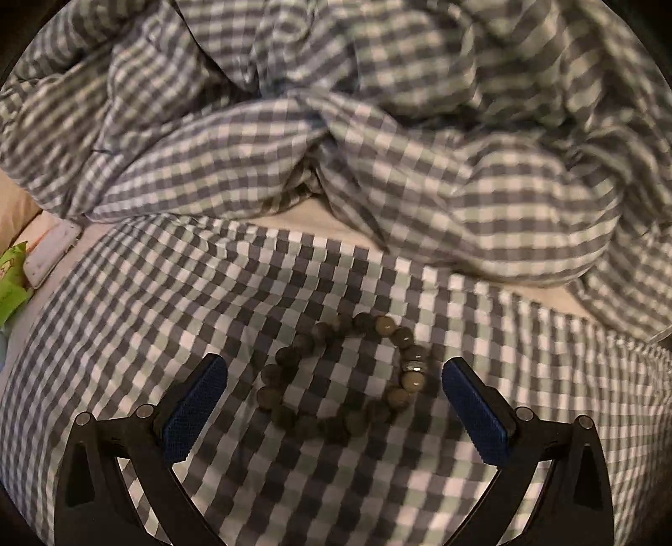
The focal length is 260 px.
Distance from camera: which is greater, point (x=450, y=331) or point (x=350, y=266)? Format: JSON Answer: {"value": "point (x=350, y=266)"}
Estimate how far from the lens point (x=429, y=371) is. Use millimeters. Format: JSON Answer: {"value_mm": 127}
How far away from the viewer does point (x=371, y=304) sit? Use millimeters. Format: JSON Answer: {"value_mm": 152}
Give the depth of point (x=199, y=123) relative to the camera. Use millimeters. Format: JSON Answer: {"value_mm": 157}
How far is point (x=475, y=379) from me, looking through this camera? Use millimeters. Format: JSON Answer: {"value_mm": 84}
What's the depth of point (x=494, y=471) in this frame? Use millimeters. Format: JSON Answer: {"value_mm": 89}
